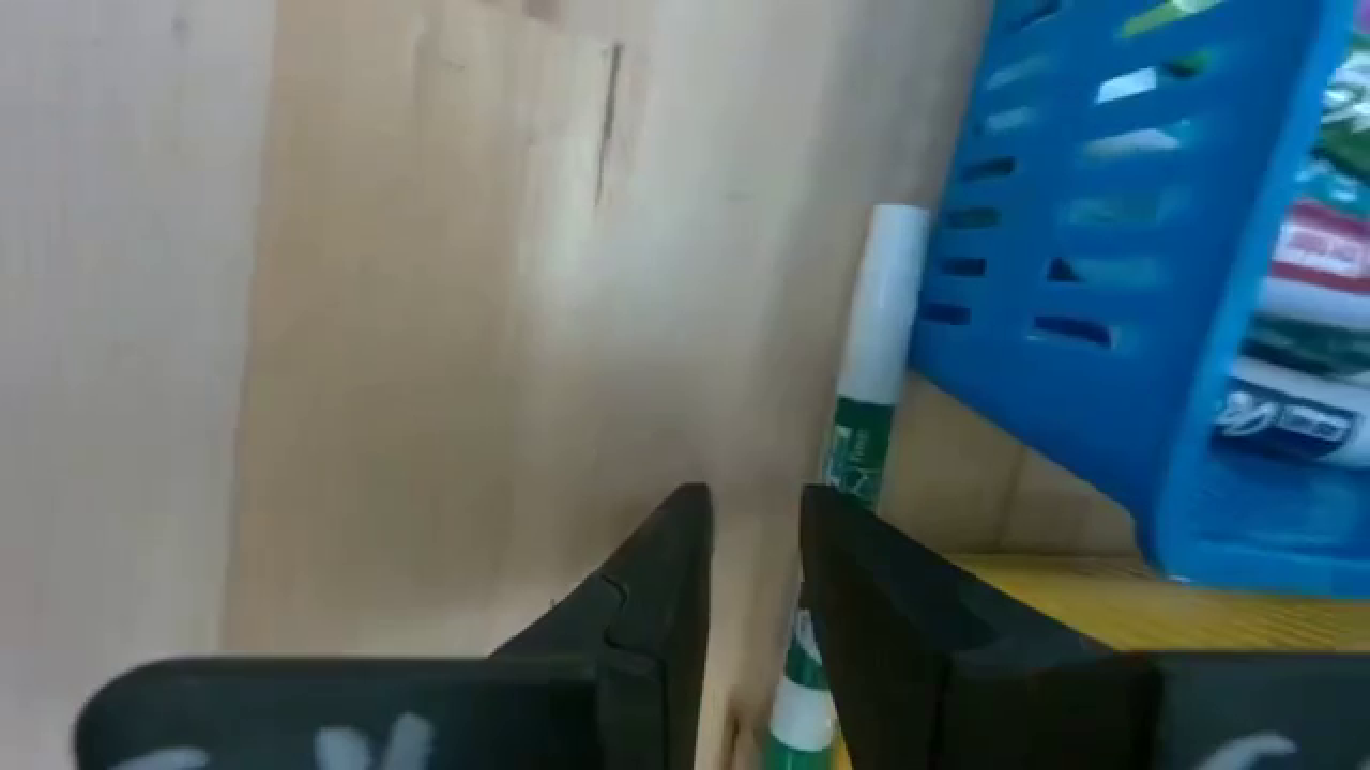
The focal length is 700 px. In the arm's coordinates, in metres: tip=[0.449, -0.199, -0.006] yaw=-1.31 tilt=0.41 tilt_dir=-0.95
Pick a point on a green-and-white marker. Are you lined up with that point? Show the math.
Green-and-white marker: pixel (855, 463)
Going straight down, the gripper lands at: (747, 501)
Gap right in the image ≈ 0.015 m
Gap up in the image ≈ 0.007 m
Image right, in the arm's axes = (cos(yaw), sin(yaw)) = (cos(-1.31), sin(-1.31)) = (0.258, -0.966)
Image up, in the arm's axes = (-sin(yaw), cos(yaw)) = (0.966, 0.258)
Move = gap right × image right + gap up × image up = 0.015 × (0.258, -0.966) + 0.007 × (0.966, 0.258) = (0.011, -0.013) m
New position = tip + move = (0.449, -0.199) + (0.011, -0.013) = (0.460, -0.212) m
Distance to move = √(0.011² + (-0.013)²) = 0.017 m
Lined up (within 0.02 m)? 0.017 < 0.02, so yes
